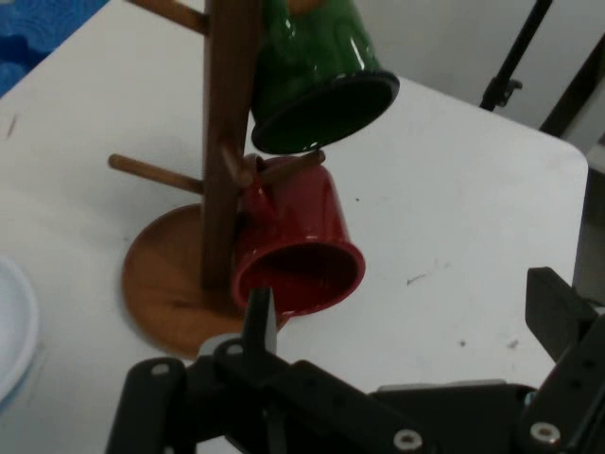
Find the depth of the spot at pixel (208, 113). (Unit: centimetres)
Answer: Around 30.6 centimetres.
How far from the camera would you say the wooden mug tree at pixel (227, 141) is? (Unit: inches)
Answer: That's 12.5 inches.
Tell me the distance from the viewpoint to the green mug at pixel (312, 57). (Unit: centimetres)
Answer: Roughly 28.8 centimetres.
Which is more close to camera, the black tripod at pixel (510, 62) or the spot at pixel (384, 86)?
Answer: It's the spot at pixel (384, 86).
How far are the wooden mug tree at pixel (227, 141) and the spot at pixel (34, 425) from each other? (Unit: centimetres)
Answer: Close to 26.1 centimetres.
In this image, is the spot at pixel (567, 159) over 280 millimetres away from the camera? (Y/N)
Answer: Y
